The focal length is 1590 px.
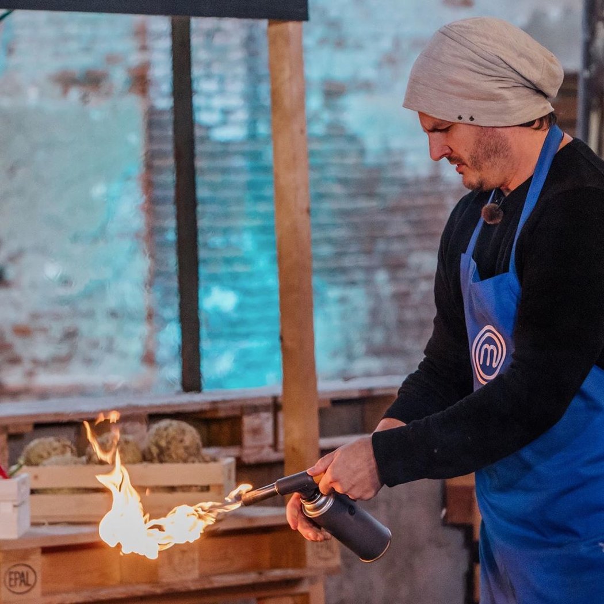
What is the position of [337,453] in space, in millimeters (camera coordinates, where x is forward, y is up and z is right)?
(3191, -302, 72)

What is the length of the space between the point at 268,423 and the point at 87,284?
1.01 metres

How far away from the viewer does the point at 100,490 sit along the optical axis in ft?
19.0

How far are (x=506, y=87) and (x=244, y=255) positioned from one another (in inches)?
165

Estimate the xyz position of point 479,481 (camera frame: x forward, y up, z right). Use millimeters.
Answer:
(3647, -412, 406)

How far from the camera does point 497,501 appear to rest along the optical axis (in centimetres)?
345

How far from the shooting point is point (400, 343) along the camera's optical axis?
780 cm

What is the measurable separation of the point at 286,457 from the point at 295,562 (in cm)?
41

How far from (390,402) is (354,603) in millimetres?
924

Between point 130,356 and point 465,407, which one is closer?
point 465,407

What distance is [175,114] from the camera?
23.2ft

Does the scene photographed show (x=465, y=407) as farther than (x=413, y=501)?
No

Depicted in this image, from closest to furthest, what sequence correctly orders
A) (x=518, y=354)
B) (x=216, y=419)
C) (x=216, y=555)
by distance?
(x=518, y=354) → (x=216, y=555) → (x=216, y=419)

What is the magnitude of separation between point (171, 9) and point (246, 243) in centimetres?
199

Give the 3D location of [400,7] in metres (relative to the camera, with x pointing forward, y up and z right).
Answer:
(7.75, 1.43, 0.48)

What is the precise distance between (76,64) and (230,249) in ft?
3.54

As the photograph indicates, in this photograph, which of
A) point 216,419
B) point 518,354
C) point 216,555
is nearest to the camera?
point 518,354

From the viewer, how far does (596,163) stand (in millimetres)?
3239

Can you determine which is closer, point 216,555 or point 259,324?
point 216,555

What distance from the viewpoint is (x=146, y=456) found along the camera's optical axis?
5990 millimetres

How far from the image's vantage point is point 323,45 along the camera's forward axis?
7562 millimetres

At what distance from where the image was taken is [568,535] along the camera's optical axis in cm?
323

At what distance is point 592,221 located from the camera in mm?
3019
